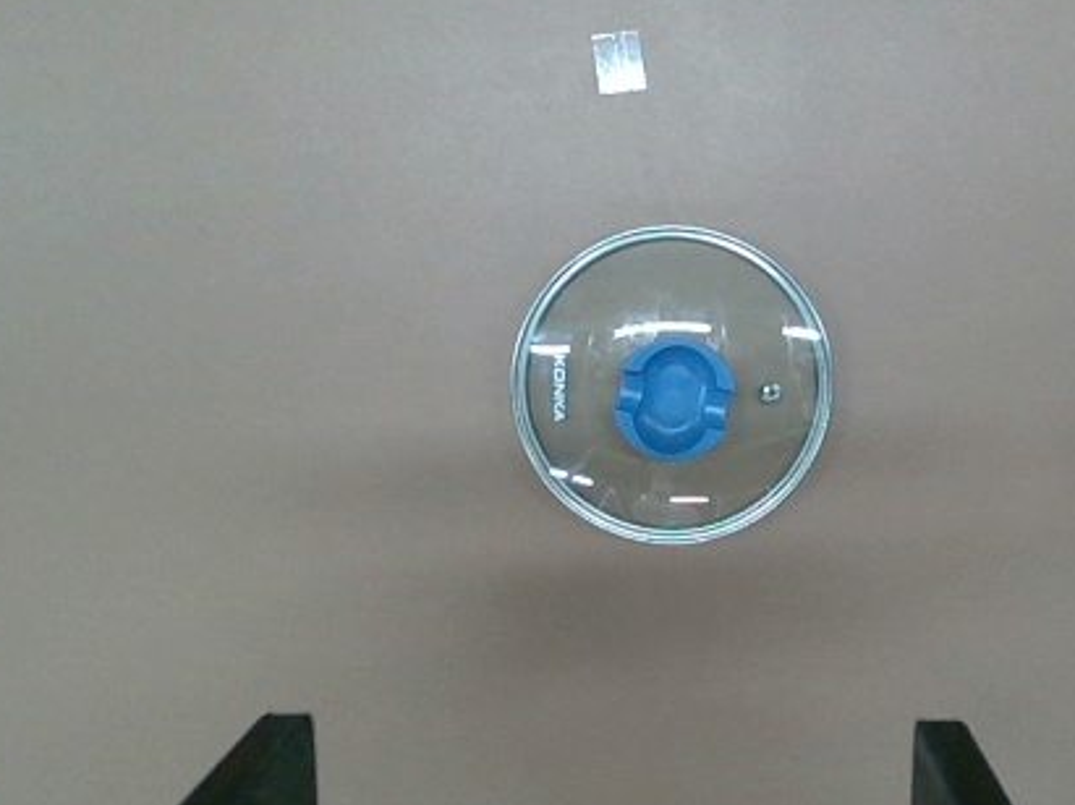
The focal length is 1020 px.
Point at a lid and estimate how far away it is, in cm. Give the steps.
Position in the image: (670, 359)
Edges: (513, 385), (830, 385)
Span in pixels = 830 - 513 = 317 px
Physical span ≈ 16.9 cm
Depth = focal length × physical span / span in pixels = 1020 × 16.9 / 317 = 54.4 cm
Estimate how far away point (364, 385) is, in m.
0.539
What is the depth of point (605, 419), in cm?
54.5
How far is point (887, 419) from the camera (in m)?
0.551
